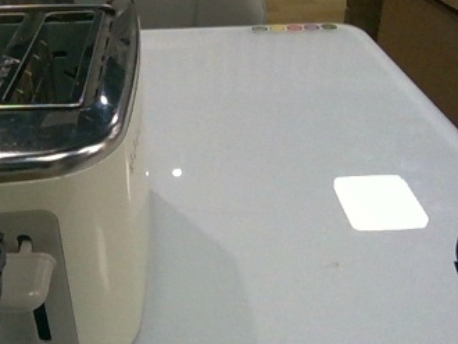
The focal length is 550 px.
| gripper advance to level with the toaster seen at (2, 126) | 156 mm |
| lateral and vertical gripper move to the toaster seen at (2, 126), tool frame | left: 88 mm, down: 72 mm |
